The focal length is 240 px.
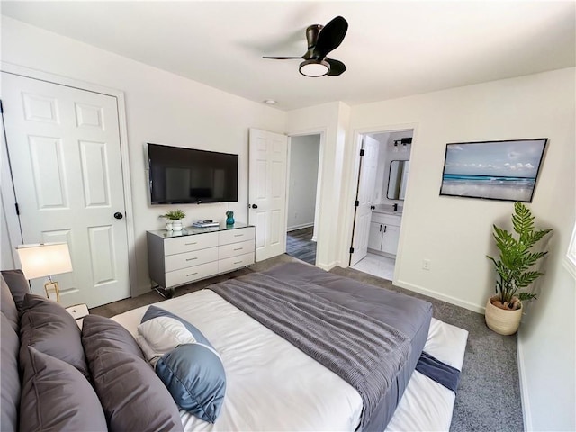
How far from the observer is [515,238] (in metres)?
2.37

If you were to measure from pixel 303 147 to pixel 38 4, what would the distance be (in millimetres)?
4791

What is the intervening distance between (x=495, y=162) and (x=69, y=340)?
342cm

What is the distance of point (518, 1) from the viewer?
1348 millimetres

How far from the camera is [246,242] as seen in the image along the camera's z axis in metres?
3.28

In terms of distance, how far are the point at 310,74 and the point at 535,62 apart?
1895 millimetres

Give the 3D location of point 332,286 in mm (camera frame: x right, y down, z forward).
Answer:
(352, 558, 1885)

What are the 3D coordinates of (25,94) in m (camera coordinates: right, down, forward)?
(-2.07, -0.95, 1.88)

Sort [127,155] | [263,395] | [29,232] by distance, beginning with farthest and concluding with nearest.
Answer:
[127,155] > [29,232] > [263,395]

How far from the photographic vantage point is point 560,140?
2.10 m

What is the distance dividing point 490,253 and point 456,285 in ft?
1.65

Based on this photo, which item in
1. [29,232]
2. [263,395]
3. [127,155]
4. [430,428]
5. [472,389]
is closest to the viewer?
[263,395]

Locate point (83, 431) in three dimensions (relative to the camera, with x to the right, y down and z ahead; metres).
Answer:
(-0.48, 0.50, 0.56)

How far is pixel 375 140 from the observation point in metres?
3.88

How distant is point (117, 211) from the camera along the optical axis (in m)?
2.43

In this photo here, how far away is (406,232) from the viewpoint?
308 centimetres

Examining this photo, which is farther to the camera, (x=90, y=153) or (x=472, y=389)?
(x=90, y=153)

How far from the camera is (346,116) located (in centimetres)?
341

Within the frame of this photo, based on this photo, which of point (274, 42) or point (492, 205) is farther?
point (492, 205)

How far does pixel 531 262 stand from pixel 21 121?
4.34m

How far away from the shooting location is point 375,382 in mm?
1092

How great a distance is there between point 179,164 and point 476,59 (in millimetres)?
2987

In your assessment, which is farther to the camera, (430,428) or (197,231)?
(197,231)
